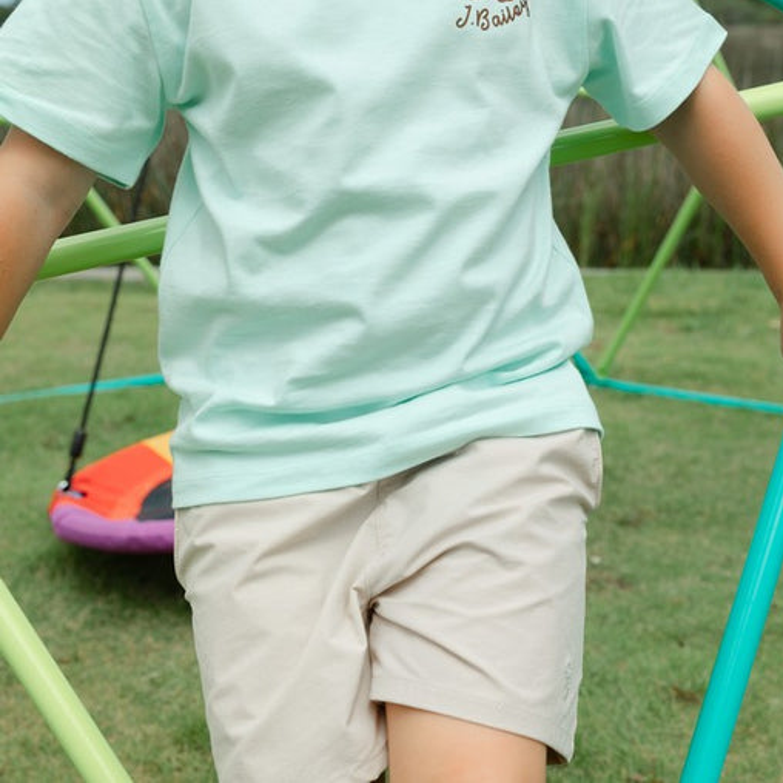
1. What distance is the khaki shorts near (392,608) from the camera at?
140.7 centimeters.
